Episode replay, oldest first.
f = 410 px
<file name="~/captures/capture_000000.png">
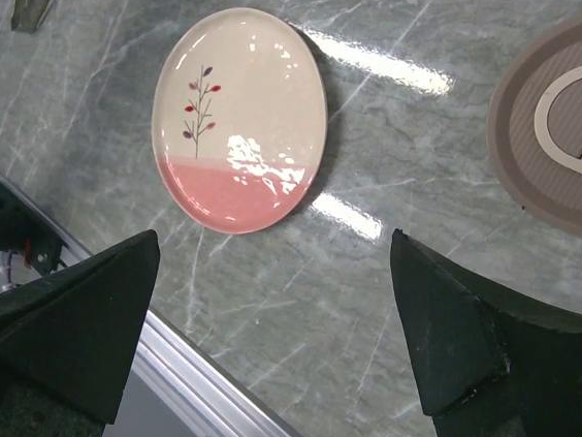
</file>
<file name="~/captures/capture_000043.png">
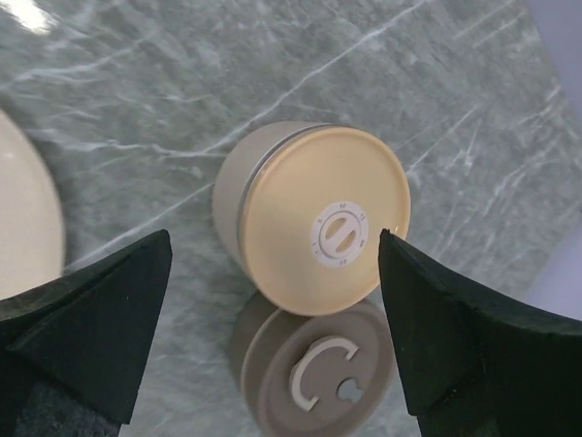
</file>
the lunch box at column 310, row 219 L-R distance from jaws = 0.02 m to the right.
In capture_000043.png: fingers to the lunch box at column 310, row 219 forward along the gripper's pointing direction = 0.06 m.
